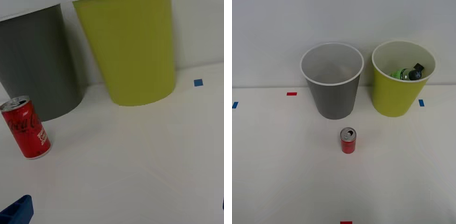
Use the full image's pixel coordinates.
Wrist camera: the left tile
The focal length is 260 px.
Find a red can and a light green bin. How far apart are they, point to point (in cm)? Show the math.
Red can: pixel (25, 127), depth ≈ 43.6 cm
Light green bin: pixel (130, 41), depth ≈ 47.9 cm
Gap in the image plane ≈ 23.7 cm
Depth gap = 47.9 - 43.6 = 4.3 cm
Distance = √(gap in the image plane² + depth gap²) = √(23.7² + 4.3²) = 24.1 cm
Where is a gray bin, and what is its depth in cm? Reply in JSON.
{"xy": [30, 62], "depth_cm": 52.6}
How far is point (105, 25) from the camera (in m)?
0.465
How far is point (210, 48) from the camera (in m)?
0.652
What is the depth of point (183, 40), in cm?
64.8
